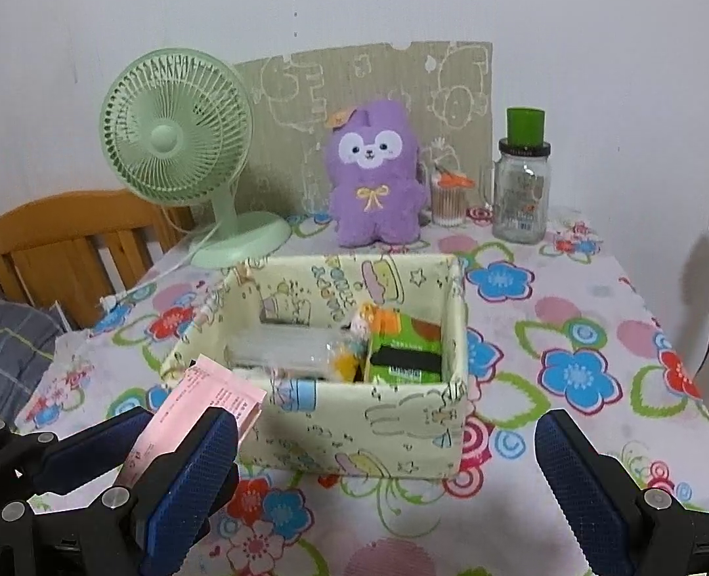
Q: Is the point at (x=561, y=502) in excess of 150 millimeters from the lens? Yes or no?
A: no
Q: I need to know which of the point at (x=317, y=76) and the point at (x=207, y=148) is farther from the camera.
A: I'd go with the point at (x=317, y=76).
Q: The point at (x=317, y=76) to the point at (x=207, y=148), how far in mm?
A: Close to 240 millimeters.
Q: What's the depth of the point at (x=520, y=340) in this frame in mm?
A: It's roughly 365 millimeters from the lens.
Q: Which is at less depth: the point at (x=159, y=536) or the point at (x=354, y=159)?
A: The point at (x=159, y=536) is the nearer one.
